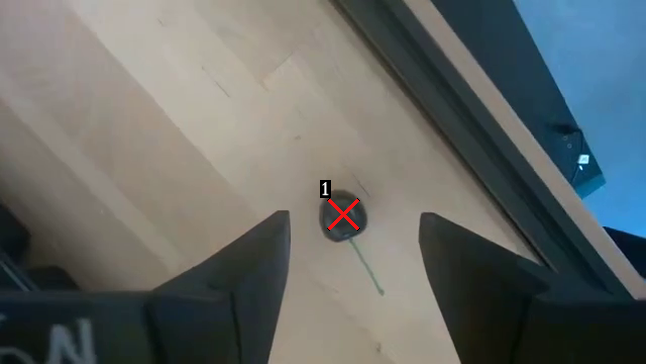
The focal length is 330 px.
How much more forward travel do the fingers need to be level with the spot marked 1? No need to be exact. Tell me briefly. Around 49mm to go.
